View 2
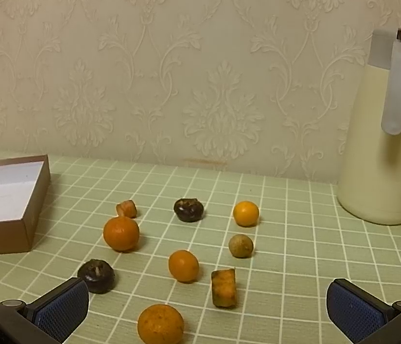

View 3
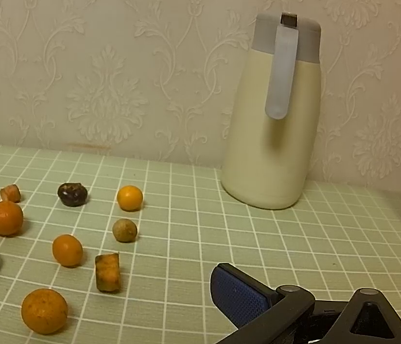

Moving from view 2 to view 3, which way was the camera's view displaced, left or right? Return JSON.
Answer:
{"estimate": "right"}
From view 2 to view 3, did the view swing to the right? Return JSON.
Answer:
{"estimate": "yes"}
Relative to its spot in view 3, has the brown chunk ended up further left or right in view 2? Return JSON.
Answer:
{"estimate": "right"}
